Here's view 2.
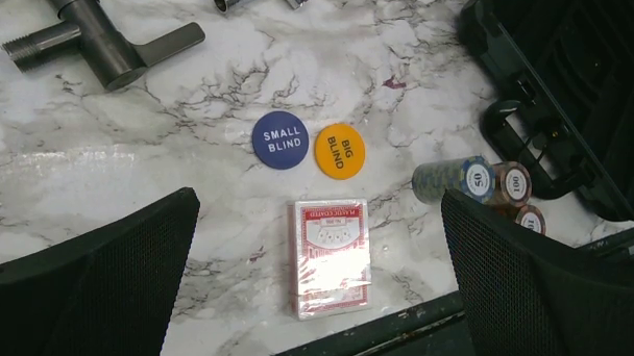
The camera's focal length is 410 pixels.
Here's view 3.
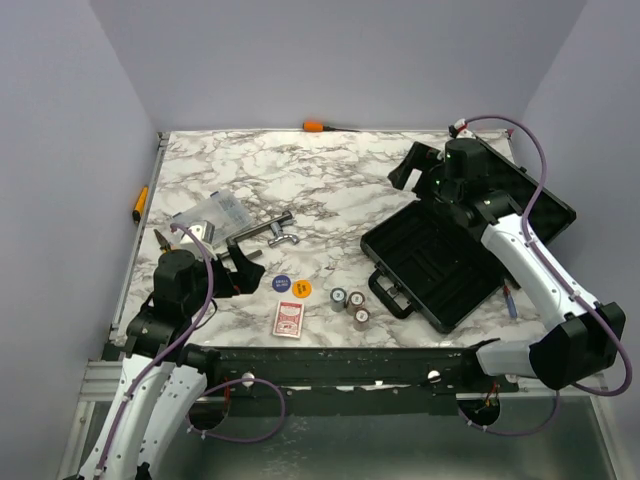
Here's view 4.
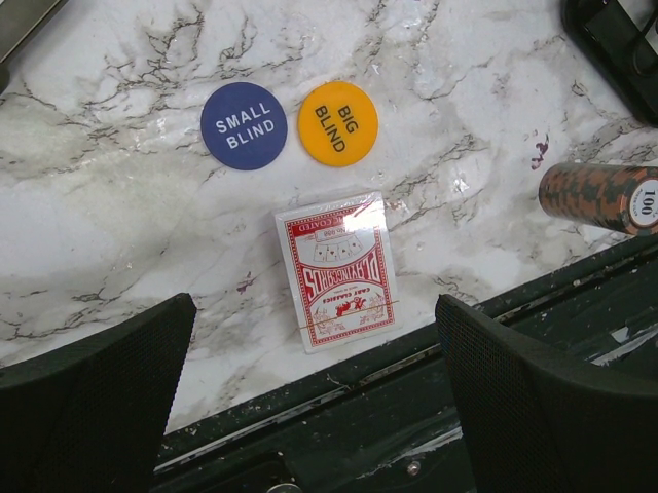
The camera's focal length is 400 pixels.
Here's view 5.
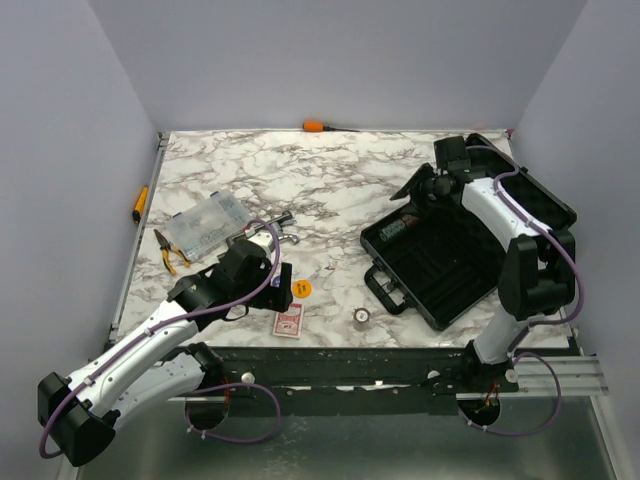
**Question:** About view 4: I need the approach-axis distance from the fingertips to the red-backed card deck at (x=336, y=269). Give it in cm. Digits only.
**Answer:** 6.5

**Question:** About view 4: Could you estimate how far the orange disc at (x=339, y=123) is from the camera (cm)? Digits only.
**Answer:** 23.8

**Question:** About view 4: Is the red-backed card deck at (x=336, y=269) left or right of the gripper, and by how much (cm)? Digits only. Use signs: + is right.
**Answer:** 0.9

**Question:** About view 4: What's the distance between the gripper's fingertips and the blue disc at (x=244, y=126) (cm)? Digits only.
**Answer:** 12.6

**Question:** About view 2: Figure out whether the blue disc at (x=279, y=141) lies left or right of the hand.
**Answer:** left

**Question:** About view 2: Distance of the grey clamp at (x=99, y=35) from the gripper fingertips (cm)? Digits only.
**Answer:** 20.5

